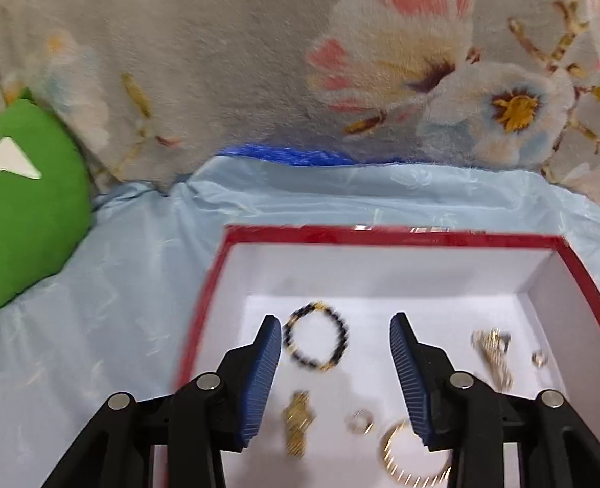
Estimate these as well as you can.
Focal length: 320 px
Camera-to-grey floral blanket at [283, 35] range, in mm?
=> 276
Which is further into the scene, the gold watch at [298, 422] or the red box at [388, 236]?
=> red box
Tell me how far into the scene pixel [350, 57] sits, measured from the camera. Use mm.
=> 290
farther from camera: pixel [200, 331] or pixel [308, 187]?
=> pixel [308, 187]
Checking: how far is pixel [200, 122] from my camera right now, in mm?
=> 367
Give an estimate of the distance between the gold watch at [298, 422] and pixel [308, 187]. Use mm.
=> 257
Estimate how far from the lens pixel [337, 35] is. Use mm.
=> 271
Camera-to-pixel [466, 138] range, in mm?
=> 350
